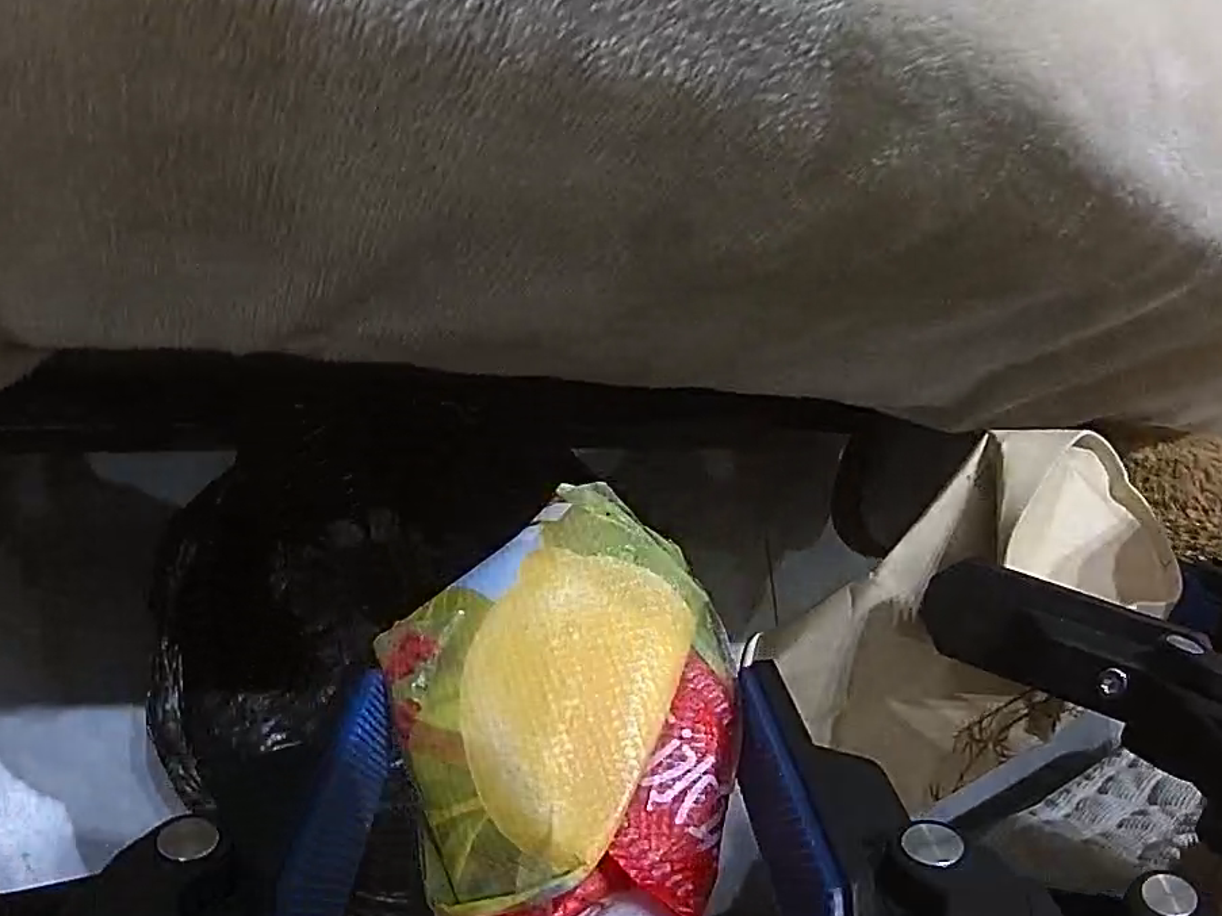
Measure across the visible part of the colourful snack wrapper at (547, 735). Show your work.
Physical size ≈ 4.6 cm
Opposite edges: (407, 765), (731, 696)
Size in the image = √((731 − 407)² + (765 − 696)²) = 331 px
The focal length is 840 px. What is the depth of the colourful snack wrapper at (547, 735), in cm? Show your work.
Distance from the camera = focal length × physical size ÷ size in the image = 840 × 4.6 ÷ 331 = 11.7 cm
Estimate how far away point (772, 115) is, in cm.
11.1
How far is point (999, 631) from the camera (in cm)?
13.0
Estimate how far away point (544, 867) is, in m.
0.097
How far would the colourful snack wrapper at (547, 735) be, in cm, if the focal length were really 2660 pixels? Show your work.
Distance from the camera = focal length × physical size ÷ size in the image = 2660 × 4.6 ÷ 331 = 37.0 cm
